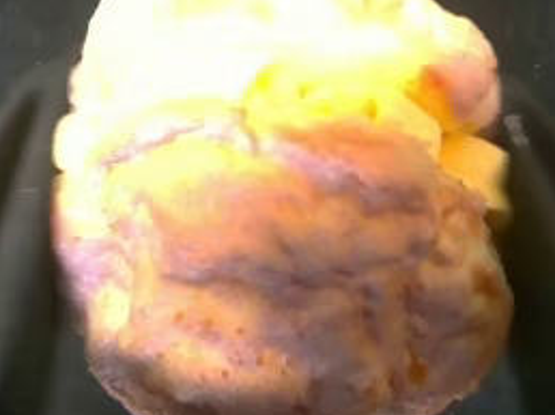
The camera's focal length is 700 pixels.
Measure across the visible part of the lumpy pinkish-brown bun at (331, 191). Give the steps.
Real size ~ 6.0 cm
Edges: (57, 204), (499, 184)
Size in the image = sqrt((499 - 57)**2 + (204 - 184)**2) = 442 px
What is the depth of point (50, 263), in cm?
8.9
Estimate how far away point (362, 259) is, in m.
0.079
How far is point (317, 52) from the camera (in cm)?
8.6
